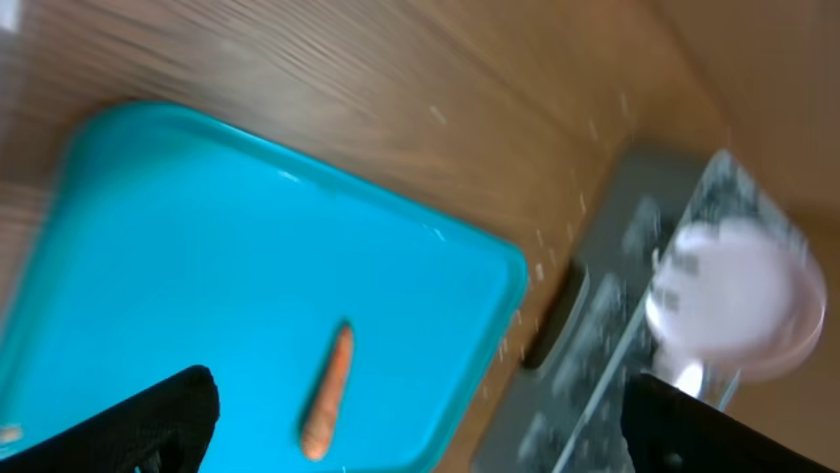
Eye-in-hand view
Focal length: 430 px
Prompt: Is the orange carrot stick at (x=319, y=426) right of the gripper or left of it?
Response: left

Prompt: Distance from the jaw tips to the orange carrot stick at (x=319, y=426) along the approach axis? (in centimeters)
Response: roughly 19 centimeters

